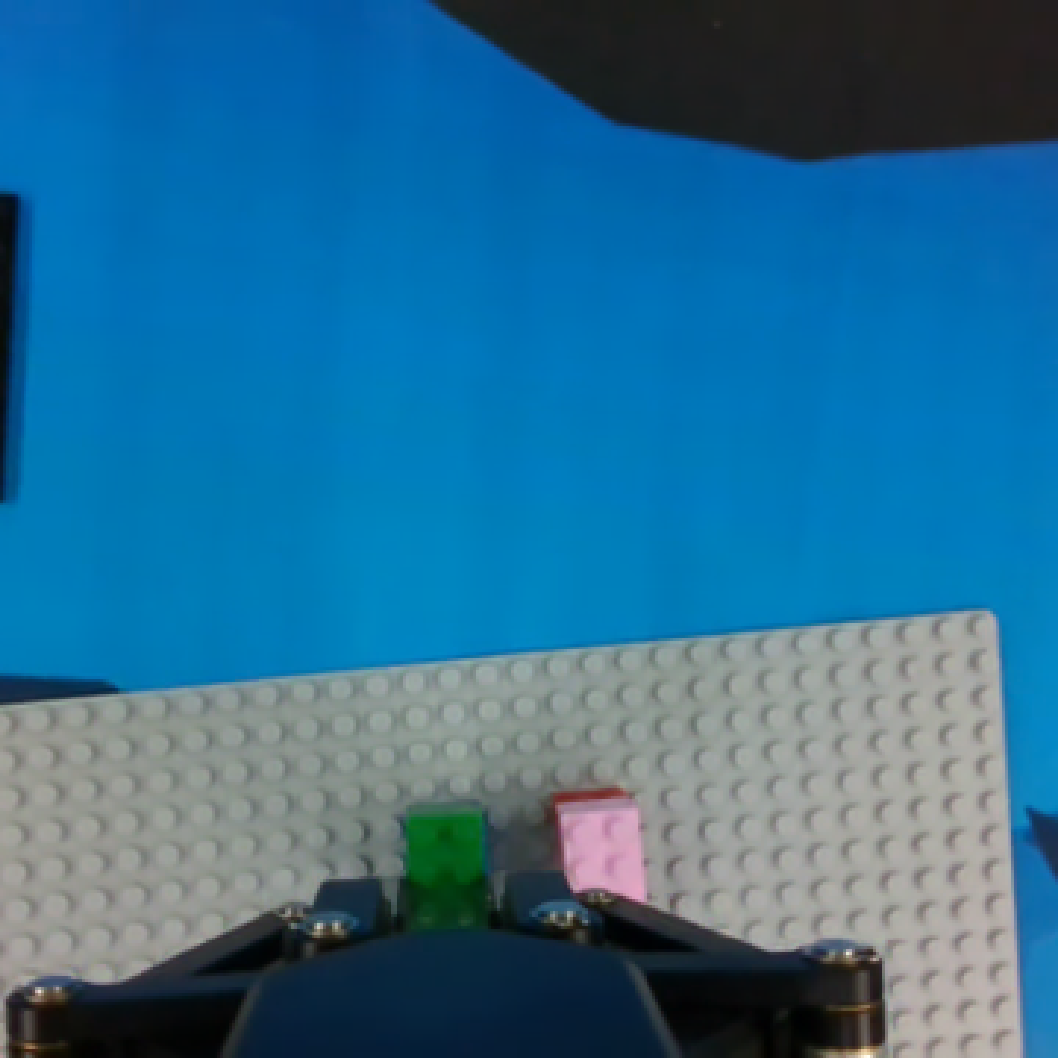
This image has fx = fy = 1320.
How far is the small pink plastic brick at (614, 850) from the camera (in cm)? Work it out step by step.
True size ≈ 1.7 cm
Opposite edges: (564, 856), (643, 848)
Size in pixels = √((643 - 564)² + (856 - 848)²) = 79 px
Depth = focal length · true size / size in pixels = 1320 · 1.7 / 79 = 28.4 cm
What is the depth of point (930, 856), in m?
0.302
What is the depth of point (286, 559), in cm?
28.9
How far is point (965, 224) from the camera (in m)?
0.297
